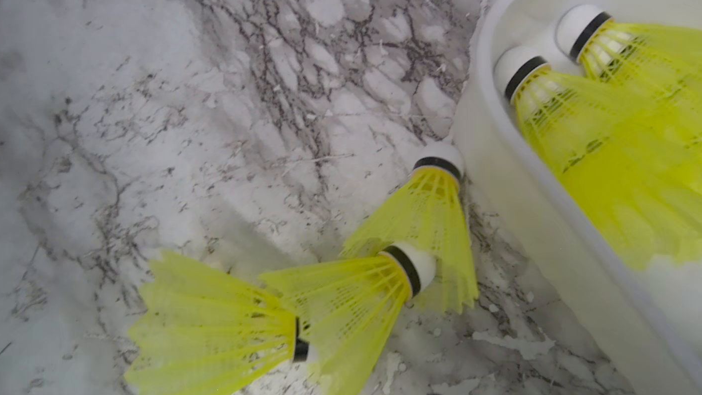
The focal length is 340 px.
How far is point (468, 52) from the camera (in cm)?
21.5
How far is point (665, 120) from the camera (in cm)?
17.8
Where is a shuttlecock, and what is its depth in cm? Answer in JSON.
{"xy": [346, 298], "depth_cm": 14.0}
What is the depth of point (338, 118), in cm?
19.4
